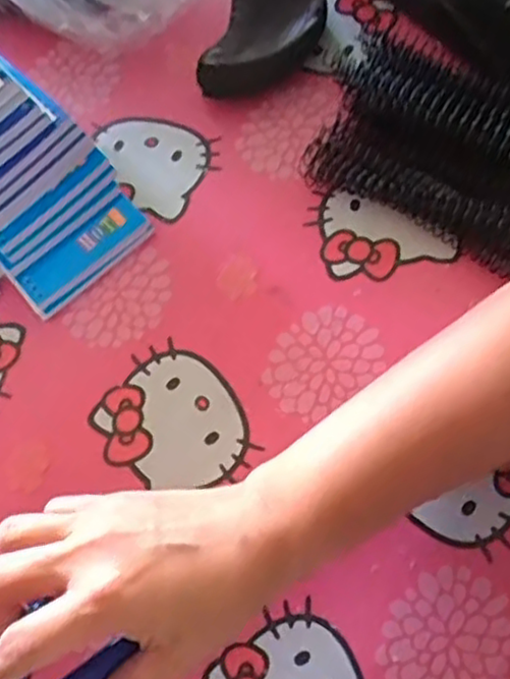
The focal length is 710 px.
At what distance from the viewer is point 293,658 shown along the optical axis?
1.140ft

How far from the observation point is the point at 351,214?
0.418 meters

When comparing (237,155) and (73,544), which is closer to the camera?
(73,544)

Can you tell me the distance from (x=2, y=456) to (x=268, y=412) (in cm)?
15.0

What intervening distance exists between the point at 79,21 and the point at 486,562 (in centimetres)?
39.1

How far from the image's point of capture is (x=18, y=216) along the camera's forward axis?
416mm

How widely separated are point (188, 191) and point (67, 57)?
0.453 ft

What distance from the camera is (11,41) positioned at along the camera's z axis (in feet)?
1.612

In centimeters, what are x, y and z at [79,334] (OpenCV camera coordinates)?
(-10.1, -0.3, 41.9)

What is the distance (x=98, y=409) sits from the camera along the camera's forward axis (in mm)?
402

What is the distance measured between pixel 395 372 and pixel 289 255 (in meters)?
0.120

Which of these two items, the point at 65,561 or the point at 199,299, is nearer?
the point at 65,561

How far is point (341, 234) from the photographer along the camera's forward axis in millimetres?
416

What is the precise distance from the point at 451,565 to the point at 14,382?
0.851 feet

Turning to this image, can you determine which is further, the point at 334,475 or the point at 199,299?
the point at 199,299

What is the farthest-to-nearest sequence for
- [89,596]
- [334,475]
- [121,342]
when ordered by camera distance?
[121,342] > [334,475] > [89,596]

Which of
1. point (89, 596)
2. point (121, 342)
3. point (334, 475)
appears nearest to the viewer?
point (89, 596)

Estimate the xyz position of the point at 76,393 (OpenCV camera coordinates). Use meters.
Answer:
(-0.100, 0.030, 0.408)

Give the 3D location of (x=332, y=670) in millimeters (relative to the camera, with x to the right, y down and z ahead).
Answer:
(38, 160, 344)

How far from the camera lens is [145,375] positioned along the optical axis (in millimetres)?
406

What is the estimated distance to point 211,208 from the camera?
1.438 feet

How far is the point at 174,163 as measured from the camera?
17.72 inches

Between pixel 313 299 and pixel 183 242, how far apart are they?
87 mm
